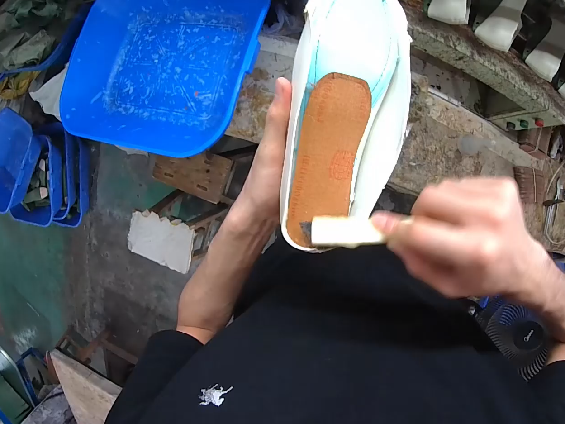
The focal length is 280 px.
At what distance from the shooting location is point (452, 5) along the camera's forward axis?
0.308 meters

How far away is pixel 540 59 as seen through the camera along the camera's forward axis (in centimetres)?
31.0

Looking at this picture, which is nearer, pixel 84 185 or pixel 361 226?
pixel 361 226

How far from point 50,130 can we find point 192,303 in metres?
1.889

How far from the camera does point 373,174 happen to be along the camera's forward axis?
0.217 m

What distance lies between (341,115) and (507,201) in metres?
0.137

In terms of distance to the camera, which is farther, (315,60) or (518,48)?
(518,48)

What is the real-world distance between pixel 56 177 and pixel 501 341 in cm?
211.9

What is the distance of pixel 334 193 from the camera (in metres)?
0.220

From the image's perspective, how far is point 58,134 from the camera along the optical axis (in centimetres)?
131.5

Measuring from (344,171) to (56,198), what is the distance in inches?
64.12

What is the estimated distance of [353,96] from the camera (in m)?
0.190

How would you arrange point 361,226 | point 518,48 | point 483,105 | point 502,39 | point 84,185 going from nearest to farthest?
point 361,226
point 502,39
point 518,48
point 483,105
point 84,185

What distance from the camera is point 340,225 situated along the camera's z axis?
21.0 cm

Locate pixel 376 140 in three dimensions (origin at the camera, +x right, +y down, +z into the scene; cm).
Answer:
(7.7, -5.9, 21.5)

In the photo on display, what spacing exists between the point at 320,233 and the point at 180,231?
0.971 m

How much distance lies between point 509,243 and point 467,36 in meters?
0.514

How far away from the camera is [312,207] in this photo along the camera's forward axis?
0.730 ft

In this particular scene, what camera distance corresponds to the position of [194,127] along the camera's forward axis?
0.725 metres

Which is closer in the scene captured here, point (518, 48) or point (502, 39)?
point (502, 39)

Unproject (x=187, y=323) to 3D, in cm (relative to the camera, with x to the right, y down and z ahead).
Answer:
(-13.6, 15.8, 35.9)

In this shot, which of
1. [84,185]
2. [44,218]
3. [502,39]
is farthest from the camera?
[84,185]

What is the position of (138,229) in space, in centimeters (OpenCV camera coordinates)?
(-62.5, 7.6, 109.3)
